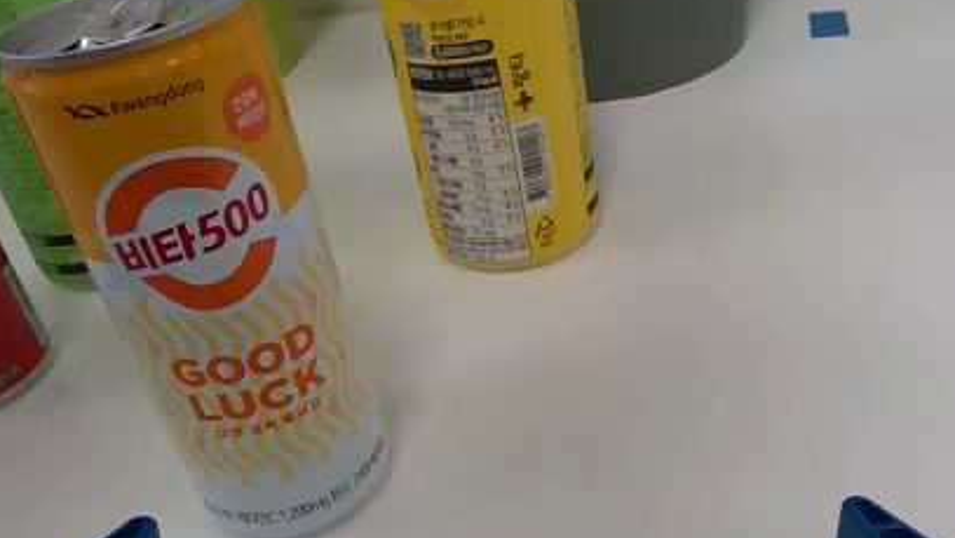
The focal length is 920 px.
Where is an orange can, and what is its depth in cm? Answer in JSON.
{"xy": [174, 149], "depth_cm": 17.5}
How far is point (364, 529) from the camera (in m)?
0.237
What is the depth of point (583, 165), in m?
0.320
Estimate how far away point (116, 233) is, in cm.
18.4
